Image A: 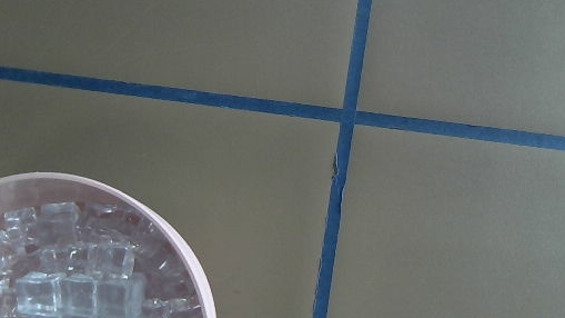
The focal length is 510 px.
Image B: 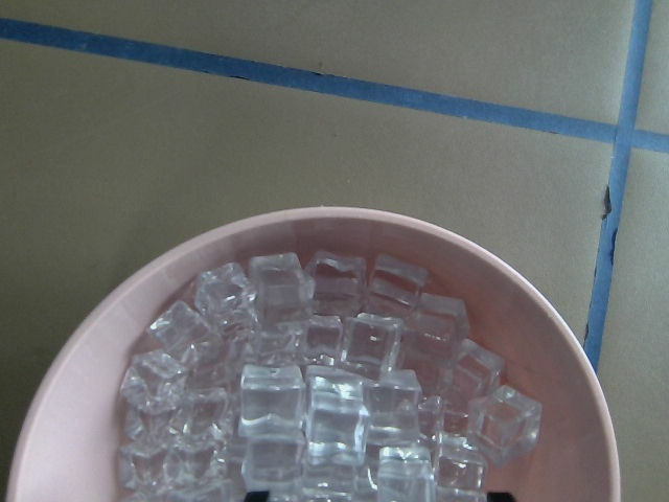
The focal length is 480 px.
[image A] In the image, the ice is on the left.
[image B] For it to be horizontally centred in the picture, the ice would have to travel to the left.
